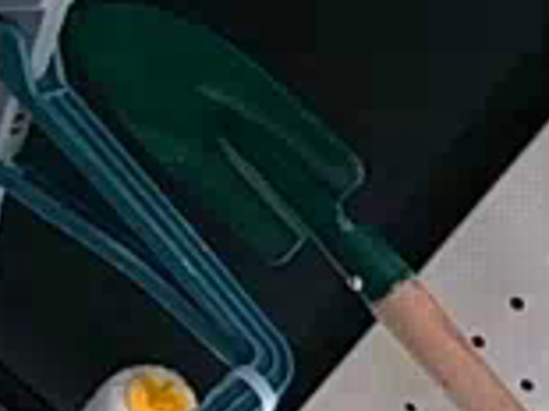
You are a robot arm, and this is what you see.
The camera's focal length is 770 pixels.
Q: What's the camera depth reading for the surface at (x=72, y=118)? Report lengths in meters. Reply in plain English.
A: Somewhere near 0.229m.
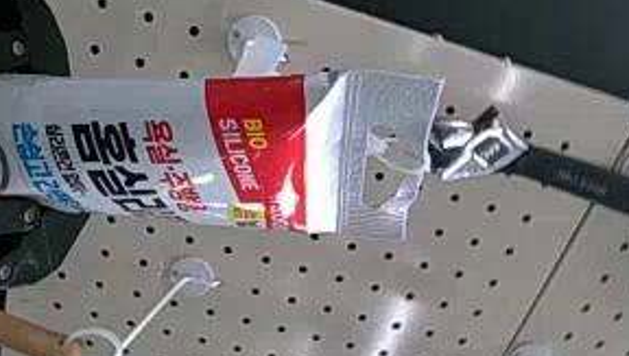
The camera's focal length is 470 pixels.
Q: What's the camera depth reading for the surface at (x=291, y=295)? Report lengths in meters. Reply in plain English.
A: Somewhere near 0.364m.
